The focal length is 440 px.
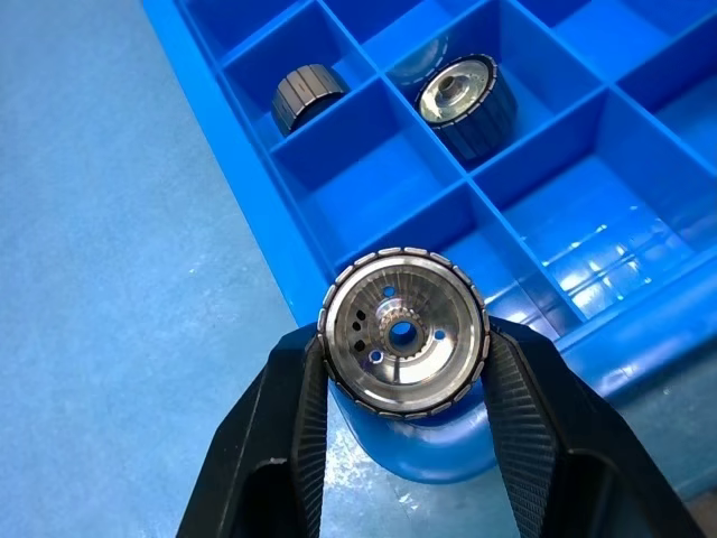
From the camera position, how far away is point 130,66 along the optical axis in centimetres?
27.5

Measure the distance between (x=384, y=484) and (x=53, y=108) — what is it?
1.010 feet

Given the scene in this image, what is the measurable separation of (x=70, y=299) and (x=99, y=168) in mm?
79

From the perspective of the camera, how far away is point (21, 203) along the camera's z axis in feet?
0.873

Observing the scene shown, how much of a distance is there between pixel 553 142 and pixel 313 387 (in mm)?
113

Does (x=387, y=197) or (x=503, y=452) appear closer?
(x=503, y=452)

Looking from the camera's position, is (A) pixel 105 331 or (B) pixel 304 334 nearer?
(B) pixel 304 334

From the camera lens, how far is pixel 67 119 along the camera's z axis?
0.279 metres

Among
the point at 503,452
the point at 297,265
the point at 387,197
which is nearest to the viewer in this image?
the point at 503,452

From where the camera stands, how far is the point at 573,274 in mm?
149

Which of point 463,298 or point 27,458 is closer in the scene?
point 463,298

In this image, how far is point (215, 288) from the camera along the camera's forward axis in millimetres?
207

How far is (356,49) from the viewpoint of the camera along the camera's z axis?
0.170 m

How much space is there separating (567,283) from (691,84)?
7.9cm

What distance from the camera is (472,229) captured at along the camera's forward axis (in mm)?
157

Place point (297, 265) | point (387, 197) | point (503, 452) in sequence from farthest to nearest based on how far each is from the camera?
point (387, 197)
point (297, 265)
point (503, 452)

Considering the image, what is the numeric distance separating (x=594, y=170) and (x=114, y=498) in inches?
9.24

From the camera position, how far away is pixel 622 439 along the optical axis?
0.206 ft

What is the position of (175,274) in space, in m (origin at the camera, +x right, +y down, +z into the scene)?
(-0.090, 0.001, 0.217)

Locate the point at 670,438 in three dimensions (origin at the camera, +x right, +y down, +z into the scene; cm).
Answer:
(8.5, 4.6, 12.1)

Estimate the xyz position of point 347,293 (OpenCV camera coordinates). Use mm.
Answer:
(-3, 5, 99)

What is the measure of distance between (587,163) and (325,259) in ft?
0.328

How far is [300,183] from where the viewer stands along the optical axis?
0.596 feet
